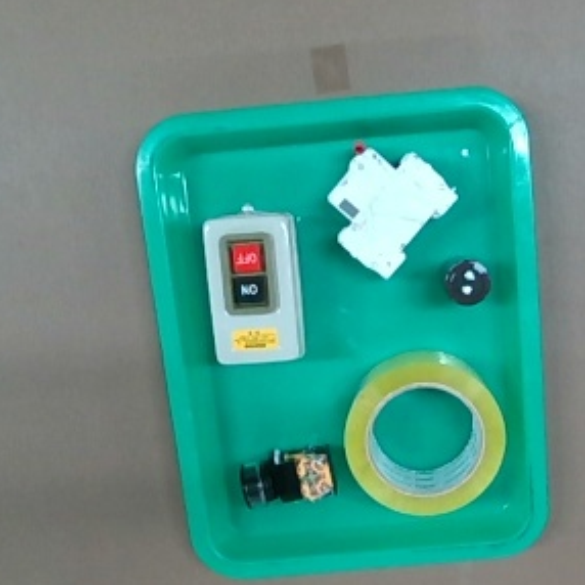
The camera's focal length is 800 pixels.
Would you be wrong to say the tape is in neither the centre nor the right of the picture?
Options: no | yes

yes

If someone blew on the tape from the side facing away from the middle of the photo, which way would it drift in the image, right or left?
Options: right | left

left

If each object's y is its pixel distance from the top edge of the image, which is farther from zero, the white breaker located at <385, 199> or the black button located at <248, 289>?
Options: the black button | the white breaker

the black button

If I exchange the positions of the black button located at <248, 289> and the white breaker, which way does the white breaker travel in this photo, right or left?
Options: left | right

left

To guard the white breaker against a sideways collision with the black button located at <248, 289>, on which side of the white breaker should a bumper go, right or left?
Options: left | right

left

